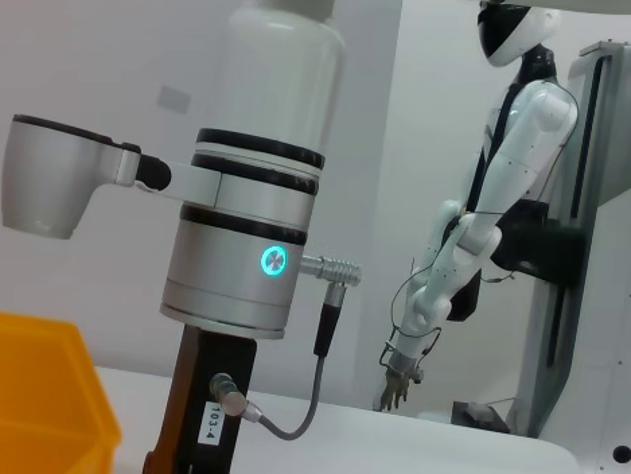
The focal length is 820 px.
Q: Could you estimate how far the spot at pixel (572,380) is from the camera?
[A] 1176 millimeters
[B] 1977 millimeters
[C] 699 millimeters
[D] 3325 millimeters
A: B
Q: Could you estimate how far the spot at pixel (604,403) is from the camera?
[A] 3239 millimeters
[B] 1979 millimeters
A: B
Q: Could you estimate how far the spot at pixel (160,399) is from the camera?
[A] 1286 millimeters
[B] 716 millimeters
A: B
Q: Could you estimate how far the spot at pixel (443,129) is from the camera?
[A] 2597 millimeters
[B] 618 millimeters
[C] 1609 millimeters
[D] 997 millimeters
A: A
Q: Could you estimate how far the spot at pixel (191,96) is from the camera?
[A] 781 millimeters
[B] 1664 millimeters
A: A
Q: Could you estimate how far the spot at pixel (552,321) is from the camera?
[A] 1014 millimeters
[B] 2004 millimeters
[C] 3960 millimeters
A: B
